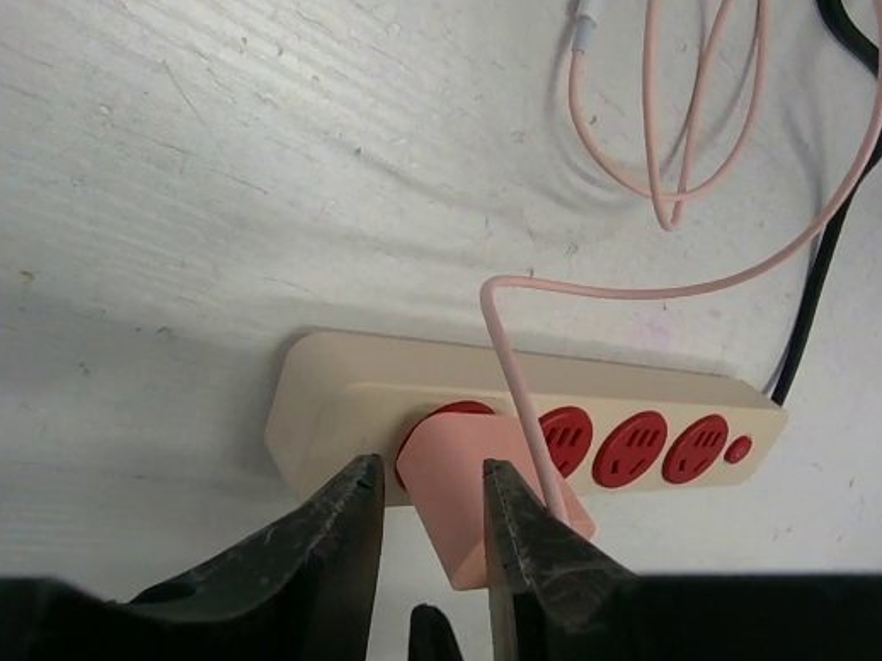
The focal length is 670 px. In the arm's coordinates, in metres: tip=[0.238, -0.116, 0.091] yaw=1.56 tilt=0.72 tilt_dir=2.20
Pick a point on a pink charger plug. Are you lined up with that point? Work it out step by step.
Pink charger plug: at (440, 464)
Where the gripper would land if it went straight down: (344, 400)
Gap right in the picture ~ 0.017 m
Gap up in the picture ~ -0.016 m
Picture right, in the arm's axes = (cos(yaw), sin(yaw)) = (cos(1.56), sin(1.56)) = (0.011, 1.000)
Picture up, in the arm's axes = (-sin(yaw), cos(yaw)) = (-1.000, 0.011)
Move = gap right * picture right + gap up * picture up = 0.017 * (0.011, 1.000) + (-0.016) * (-1.000, 0.011) = (0.016, 0.017) m
Goal = tip + move = (0.238, -0.116) + (0.016, 0.017) = (0.254, -0.099) m
Length of the move = sqrt(0.016**2 + 0.017**2) = 0.023 m
Lined up (within 0.02 m)? 0.023 >= 0.02, so no
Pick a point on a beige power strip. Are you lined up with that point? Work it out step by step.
Beige power strip: at (625, 426)
Where the gripper would land if it went straight down: (344, 400)
Gap right in the picture ~ 0.110 m
Gap up in the picture ~ -0.042 m
Picture right, in the arm's axes = (cos(yaw), sin(yaw)) = (cos(1.56), sin(1.56)) = (0.011, 1.000)
Picture up, in the arm's axes = (-sin(yaw), cos(yaw)) = (-1.000, 0.011)
Move = gap right * picture right + gap up * picture up = 0.110 * (0.011, 1.000) + (-0.042) * (-1.000, 0.011) = (0.043, 0.110) m
Goal = tip + move = (0.238, -0.116) + (0.043, 0.110) = (0.281, -0.006) m
Length of the move = sqrt(0.043**2 + 0.110**2) = 0.118 m
Lined up (within 0.02 m)? 0.118 >= 0.02, so no
